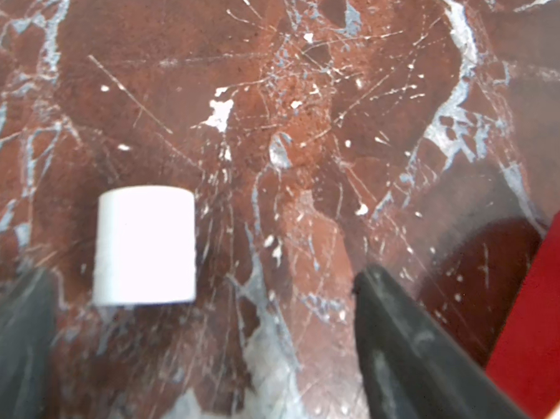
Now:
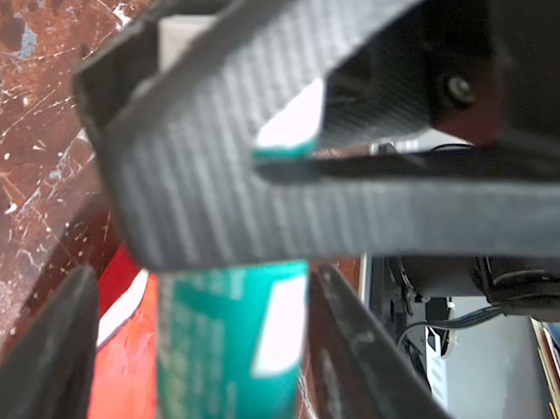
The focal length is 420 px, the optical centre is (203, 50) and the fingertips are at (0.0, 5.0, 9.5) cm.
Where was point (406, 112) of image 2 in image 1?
out of view
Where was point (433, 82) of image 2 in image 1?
out of view
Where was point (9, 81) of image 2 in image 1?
[338, 59]
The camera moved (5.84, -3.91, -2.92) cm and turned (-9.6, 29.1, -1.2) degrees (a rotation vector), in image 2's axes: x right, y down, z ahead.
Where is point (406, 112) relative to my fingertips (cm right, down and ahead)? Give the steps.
In image 1: out of view, so can't triangulate
Estimated depth: about 9.6 cm
Right of the camera = (x - centre x) * depth / focal length = (406 - 203) * 9.6 / 420 = 4.6 cm
Down from the camera = (y - centre y) * depth / focal length = (112 - 50) * 9.6 / 420 = 1.4 cm
Offset = (right, down, depth) - fingertips = (4.6, 1.4, 9.6) - (0.0, 5.0, 9.5) = (4.6, -3.6, 0.1) cm
Between the fingers? no
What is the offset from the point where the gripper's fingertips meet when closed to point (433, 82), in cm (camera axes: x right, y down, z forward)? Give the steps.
In image 1: out of view, so can't triangulate
Estimated depth: about 9.5 cm
Right of the camera = (x - centre x) * depth / focal length = (433 - 203) * 9.5 / 420 = 5.2 cm
Down from the camera = (y - centre y) * depth / focal length = (82 - 50) * 9.5 / 420 = 0.7 cm
Offset = (right, down, depth) - fingertips = (5.2, 0.7, 9.5) - (0.0, 5.0, 9.5) = (5.2, -4.3, 0.0) cm
Between the fingers? no
